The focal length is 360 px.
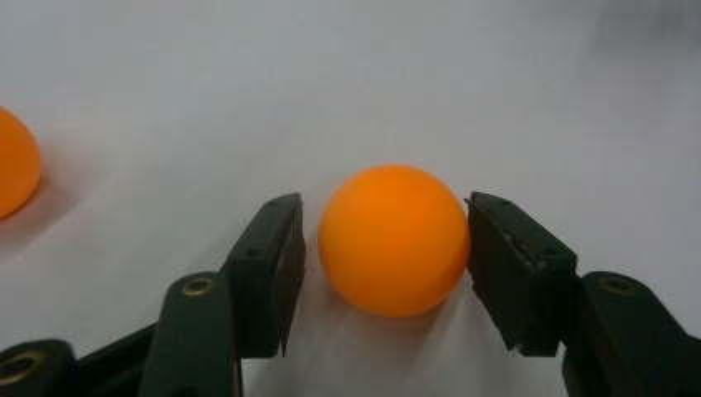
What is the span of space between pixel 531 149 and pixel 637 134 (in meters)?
0.055

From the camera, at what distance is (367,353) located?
102 mm

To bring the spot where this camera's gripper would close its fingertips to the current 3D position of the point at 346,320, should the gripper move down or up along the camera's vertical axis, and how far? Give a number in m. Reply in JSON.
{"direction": "down", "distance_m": 0.028}

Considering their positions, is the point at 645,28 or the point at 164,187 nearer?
the point at 164,187

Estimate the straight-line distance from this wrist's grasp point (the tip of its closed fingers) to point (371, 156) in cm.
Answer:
3.7

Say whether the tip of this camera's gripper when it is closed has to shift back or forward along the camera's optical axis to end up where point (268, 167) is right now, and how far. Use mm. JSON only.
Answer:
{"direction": "forward", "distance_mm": 20}

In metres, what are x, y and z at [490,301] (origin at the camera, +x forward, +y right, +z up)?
(0.083, 0.032, -0.024)

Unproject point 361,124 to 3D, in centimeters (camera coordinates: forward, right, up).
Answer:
(15.0, 0.4, 3.1)

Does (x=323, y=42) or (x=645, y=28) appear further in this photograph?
(x=645, y=28)

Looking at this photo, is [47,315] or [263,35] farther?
[263,35]

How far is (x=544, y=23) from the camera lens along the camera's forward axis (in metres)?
0.206

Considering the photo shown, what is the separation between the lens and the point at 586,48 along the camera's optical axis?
196 mm

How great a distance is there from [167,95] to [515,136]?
14.9cm

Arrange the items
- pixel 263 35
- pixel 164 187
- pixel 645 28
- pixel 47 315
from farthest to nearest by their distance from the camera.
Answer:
pixel 645 28, pixel 263 35, pixel 164 187, pixel 47 315

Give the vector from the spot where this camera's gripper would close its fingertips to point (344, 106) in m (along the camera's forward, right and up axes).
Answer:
(0.042, -0.012, 0.047)

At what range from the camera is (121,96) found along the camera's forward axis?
147 millimetres

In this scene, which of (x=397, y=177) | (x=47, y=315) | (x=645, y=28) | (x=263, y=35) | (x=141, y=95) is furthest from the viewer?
(x=645, y=28)

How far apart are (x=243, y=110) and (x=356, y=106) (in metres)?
0.047

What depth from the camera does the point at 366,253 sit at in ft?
0.278

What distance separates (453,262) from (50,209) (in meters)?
0.128

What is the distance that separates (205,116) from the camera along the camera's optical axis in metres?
0.145

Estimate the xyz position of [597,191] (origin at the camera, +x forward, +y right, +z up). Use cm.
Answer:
(14.2, 9.8, 0.3)

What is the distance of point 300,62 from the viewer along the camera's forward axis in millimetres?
169

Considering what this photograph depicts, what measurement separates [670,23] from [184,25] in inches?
11.02

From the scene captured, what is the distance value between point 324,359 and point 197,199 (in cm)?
6.8

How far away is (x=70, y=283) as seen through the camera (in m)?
0.105

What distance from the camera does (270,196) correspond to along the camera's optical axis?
0.418 ft
